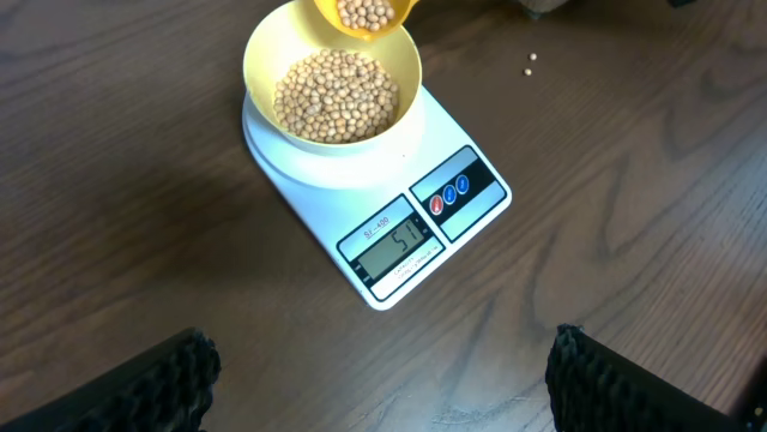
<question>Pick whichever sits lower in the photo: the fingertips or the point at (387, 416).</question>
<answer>The point at (387, 416)</answer>
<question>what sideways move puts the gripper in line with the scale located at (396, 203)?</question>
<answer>Right by 0.7 cm</answer>
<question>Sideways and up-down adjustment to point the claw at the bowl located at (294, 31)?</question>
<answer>Left by 6.8 cm and up by 6.9 cm</answer>
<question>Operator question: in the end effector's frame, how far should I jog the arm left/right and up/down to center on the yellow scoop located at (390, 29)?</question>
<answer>Right by 0.2 cm and up by 7.1 cm</answer>
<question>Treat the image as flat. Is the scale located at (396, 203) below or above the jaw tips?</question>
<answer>Above</answer>
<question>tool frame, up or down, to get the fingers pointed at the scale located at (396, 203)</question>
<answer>Down</answer>
